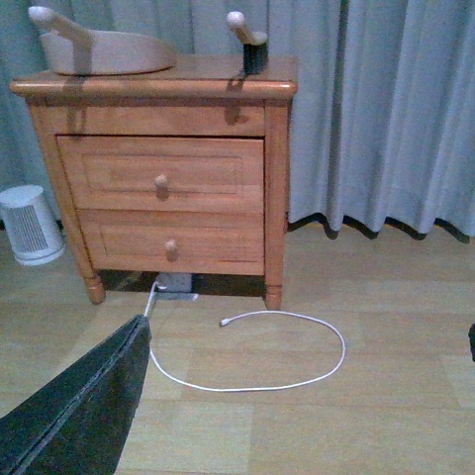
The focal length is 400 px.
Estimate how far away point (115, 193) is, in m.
0.757
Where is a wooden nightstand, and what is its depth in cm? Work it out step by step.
Location: (166, 160)
Endpoints: (49, 175), (288, 183)
Size in pixels = √((288 - 49)² + (183 - 175)²) = 239 px
True size ≈ 44.9 cm
Distance = focal length · true size / size in pixels = 400 · 44.9 / 239 = 75.1 cm
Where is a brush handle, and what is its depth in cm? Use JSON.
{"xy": [45, 19], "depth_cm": 57.2}
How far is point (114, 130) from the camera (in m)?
0.686
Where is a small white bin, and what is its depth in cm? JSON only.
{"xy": [34, 235], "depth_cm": 103.2}
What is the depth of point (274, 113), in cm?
65.1
